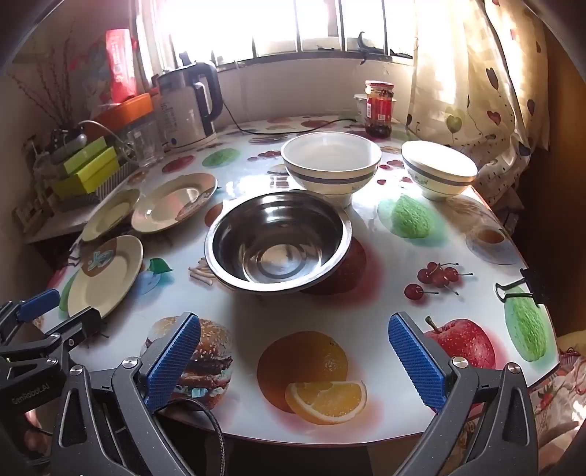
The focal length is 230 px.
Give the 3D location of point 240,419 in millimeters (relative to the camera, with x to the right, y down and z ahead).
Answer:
(-37, 118, 121)

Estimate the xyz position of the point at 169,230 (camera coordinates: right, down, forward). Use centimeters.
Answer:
(-17.1, -2.6, 27.7)

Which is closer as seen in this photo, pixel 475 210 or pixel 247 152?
pixel 475 210

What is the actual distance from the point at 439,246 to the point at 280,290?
0.183 metres

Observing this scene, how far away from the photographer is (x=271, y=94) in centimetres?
60.2

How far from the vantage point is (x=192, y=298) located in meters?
0.197

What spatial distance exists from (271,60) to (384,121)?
1.365 ft

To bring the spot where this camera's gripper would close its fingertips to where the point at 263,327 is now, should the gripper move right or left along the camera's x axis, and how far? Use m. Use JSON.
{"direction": "left", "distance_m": 0.025}

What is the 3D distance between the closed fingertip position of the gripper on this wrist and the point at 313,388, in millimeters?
62

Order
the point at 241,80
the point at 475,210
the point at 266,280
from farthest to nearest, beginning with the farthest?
the point at 241,80
the point at 475,210
the point at 266,280

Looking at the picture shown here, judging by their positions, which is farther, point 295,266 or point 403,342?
point 295,266

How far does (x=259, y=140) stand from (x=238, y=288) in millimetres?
434

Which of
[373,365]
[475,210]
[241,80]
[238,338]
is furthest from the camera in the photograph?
[241,80]

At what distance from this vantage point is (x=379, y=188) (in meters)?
0.295

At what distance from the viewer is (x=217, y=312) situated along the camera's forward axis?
0.185 m

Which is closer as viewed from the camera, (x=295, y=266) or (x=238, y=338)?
(x=238, y=338)

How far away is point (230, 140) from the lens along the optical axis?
1.698ft

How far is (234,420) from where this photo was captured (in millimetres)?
120

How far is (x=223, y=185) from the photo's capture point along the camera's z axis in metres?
0.341

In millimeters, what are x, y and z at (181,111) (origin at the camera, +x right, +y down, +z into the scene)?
(-289, -356, 451)

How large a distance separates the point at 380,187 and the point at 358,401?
270mm

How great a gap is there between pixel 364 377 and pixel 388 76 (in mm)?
797

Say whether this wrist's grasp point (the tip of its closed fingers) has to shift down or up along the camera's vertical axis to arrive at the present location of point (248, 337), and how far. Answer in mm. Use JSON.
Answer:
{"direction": "down", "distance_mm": 33}

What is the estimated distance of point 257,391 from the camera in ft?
0.442

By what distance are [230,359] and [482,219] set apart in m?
0.346

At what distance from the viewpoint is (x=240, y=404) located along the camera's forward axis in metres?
0.128

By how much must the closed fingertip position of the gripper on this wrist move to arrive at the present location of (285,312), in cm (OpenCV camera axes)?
(-0.8, 1.6, 5.1)
